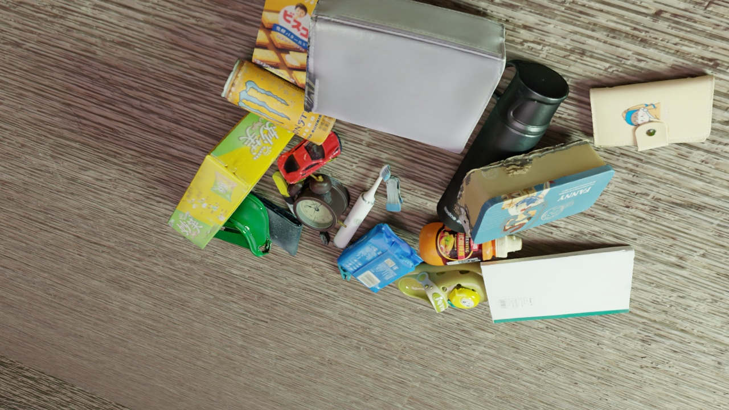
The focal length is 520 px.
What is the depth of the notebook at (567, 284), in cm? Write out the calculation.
Opposite edges: (486, 294), (632, 277)
True size parallel to the image plane ≈ 22.3 cm
Apparent size = √((632 − 486)² + (294 − 277)²) = 147 px
Depth = focal length × true size / apparent size = 520 × 22.3 / 147 = 78.9 cm
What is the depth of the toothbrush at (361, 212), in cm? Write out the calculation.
Opposite edges: (388, 165), (335, 246)
True size parallel to the image plane ≈ 15.4 cm
Apparent size = √((388 − 335)² + (246 − 165)²) = 97 px
Depth = focal length × true size / apparent size = 520 × 15.4 / 97 = 82.6 cm
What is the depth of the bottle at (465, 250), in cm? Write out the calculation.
Opposite edges: (419, 243), (522, 243)
True size parallel to the image plane ≈ 15.6 cm
Apparent size = 522 − 419 = 103 px
Depth = focal length × true size / apparent size = 520 × 15.6 / 103 = 78.8 cm
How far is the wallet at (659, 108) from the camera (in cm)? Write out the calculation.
Opposite edges: (592, 122), (712, 108)
True size parallel to the image plane ≈ 13.2 cm
Apparent size = √((712 − 592)² + (122 − 108)²) = 121 px
Depth = focal length × true size / apparent size = 520 × 13.2 / 121 = 56.7 cm
